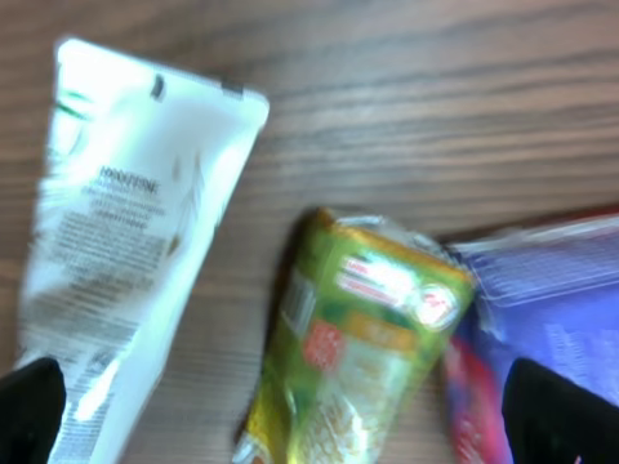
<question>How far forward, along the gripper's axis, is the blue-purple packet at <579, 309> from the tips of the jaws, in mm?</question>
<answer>36</answer>
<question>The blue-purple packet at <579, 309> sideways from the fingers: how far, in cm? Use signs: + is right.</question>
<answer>9.6</answer>
